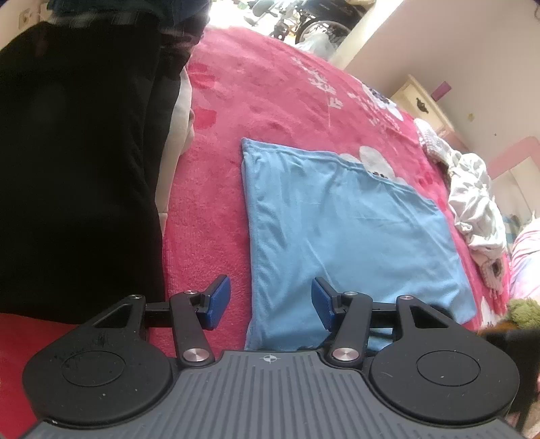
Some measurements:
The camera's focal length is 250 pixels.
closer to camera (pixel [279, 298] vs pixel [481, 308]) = Pixel [279, 298].
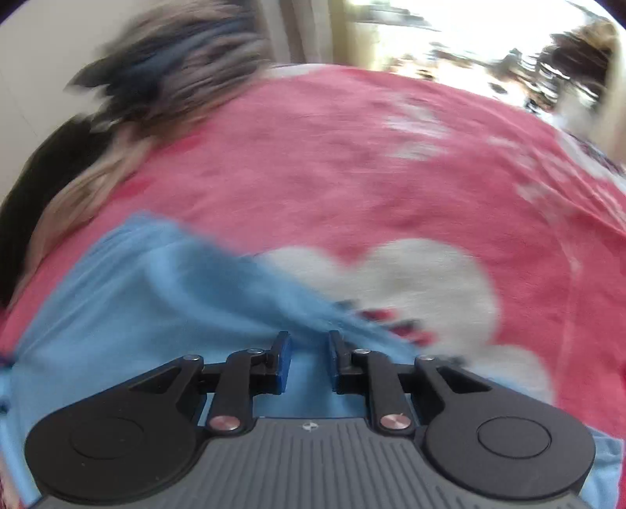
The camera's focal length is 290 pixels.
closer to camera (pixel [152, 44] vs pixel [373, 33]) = Pixel [152, 44].
